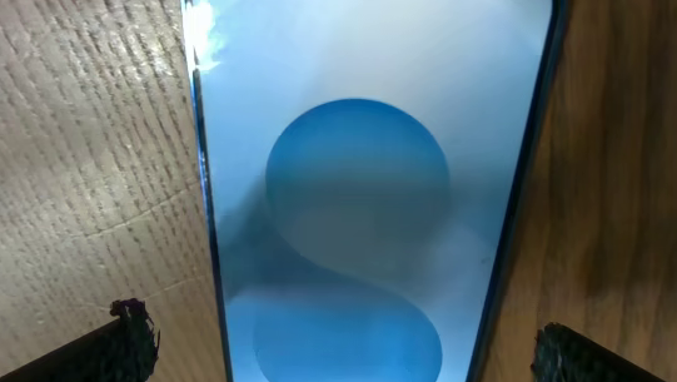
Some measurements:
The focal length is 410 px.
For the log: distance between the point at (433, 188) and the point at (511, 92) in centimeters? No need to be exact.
3 cm
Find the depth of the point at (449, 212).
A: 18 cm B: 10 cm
B
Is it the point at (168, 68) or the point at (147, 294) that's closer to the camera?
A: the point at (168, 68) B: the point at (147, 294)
A
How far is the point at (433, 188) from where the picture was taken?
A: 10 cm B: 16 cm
A
